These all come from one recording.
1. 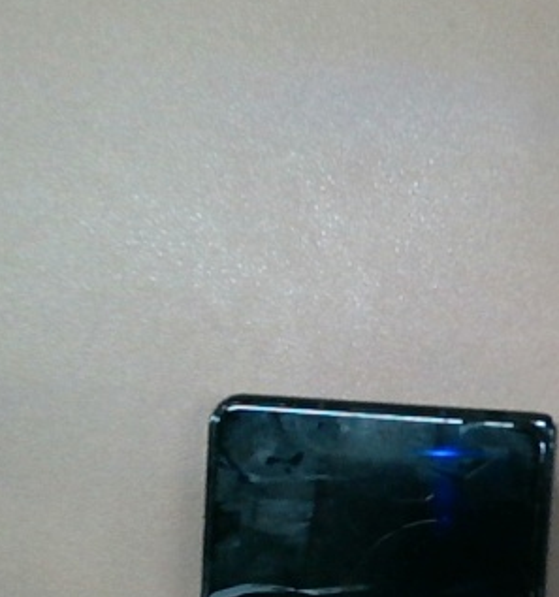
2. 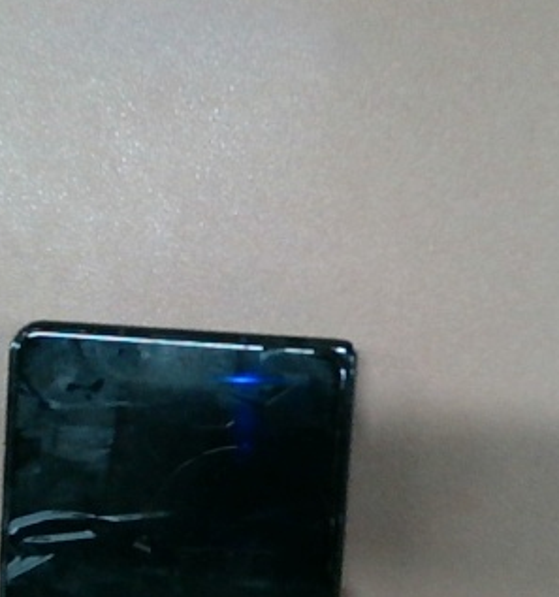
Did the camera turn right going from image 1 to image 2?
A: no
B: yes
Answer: B: yes
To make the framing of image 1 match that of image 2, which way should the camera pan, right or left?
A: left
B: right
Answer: B: right
